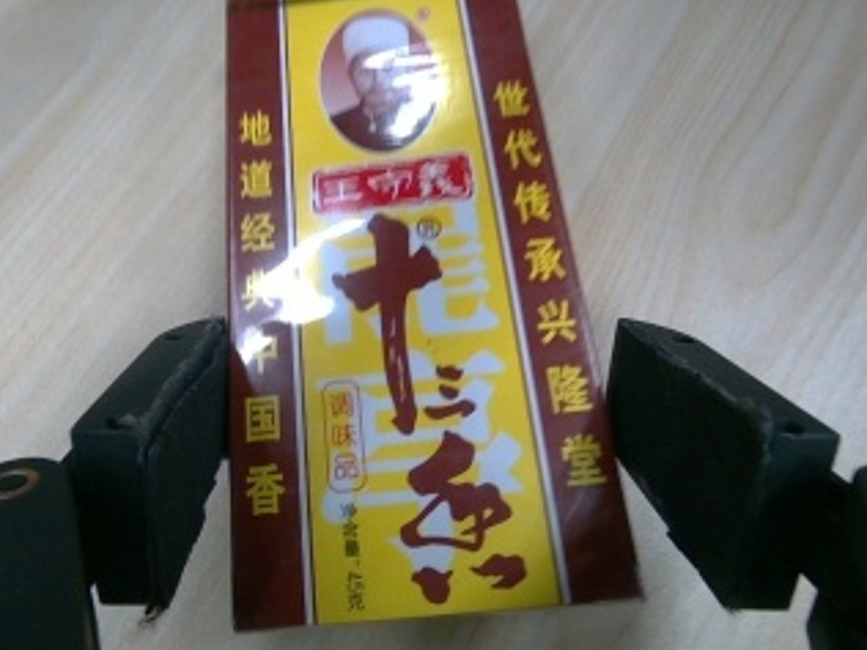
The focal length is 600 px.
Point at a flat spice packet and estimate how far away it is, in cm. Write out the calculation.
Position in the image: (418, 333)
Opposite edges: (228, 312), (579, 302)
Size in pixels = √((579 - 228)² + (312 - 302)²) = 351 px
True size ≈ 5.5 cm
Distance from the camera = focal length × true size / size in pixels = 600 × 5.5 / 351 = 9.4 cm
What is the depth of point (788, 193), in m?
0.125
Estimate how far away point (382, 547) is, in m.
0.085
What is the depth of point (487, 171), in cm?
10.3
